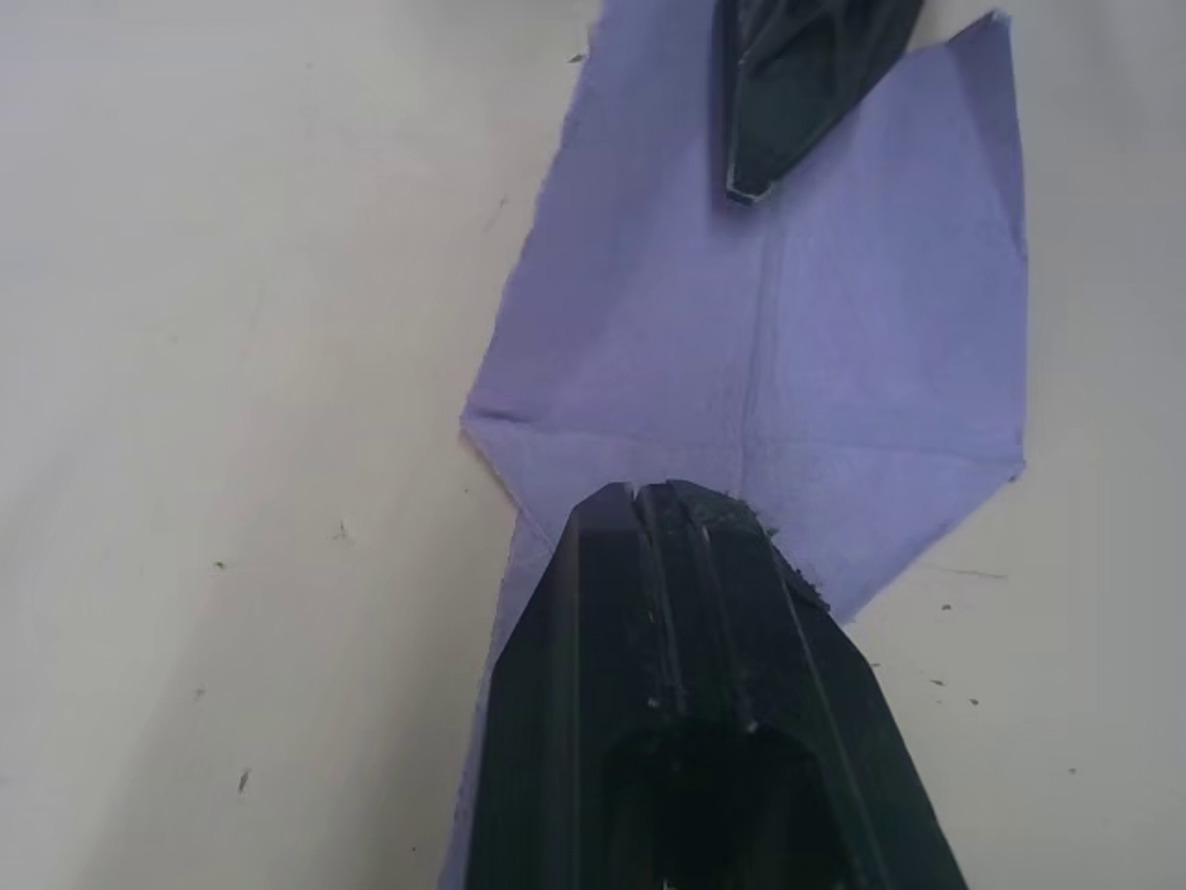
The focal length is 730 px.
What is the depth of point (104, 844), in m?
0.095
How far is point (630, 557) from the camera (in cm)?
7.0
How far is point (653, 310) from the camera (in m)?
0.112
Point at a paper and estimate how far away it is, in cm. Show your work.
Location: (805, 353)
Edges: (495, 331), (1023, 331)
Span in pixels = 1023 − 495 = 528 px
Physical span ≈ 8.3 cm
Depth = focal length × physical span / span in pixels = 730 × 8.3 / 528 = 11.5 cm
